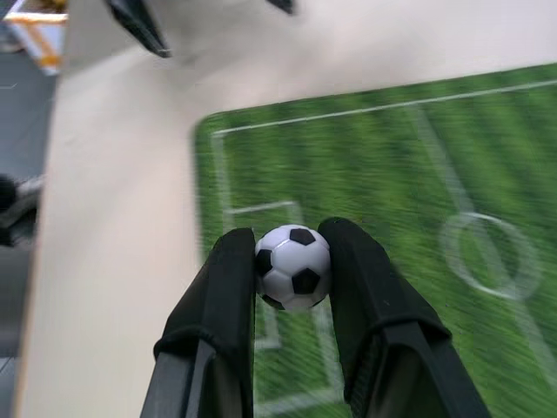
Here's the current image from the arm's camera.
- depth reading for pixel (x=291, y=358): 0.128 m
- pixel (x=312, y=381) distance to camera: 0.124 m
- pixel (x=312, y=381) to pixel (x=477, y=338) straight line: 0.064 m
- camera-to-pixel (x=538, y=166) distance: 0.159 m
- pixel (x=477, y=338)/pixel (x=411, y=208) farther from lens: pixel (x=411, y=208)
